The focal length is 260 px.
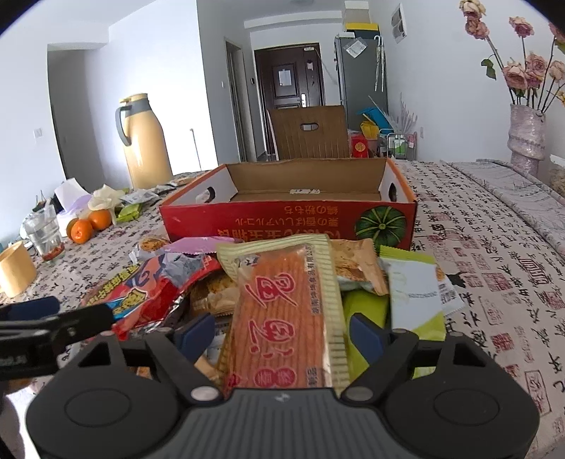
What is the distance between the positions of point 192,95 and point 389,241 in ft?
9.592

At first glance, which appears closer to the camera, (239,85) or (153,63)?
(153,63)

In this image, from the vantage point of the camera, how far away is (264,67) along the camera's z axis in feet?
12.678

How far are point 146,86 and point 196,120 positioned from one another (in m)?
0.847

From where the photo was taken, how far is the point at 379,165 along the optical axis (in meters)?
0.440

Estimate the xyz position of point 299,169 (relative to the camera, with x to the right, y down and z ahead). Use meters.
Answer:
(0.030, -0.163, 0.481)

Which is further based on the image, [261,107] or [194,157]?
[261,107]

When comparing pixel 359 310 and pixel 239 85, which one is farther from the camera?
pixel 239 85

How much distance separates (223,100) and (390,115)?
2.012 m

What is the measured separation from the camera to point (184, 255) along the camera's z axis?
0.240 metres

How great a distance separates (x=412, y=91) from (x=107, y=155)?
12.022 ft

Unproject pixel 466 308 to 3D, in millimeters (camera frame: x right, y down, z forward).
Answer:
(177, 51, 205)

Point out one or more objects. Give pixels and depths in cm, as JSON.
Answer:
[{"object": "box", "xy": [290, 219], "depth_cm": 29.4}, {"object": "orange pack", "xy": [278, 317], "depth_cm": 17.1}]

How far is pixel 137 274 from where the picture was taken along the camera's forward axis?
0.739 feet

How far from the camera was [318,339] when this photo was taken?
0.159 m

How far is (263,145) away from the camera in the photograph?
14.633 ft

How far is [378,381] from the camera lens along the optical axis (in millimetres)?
60

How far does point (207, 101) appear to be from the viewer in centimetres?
239.8
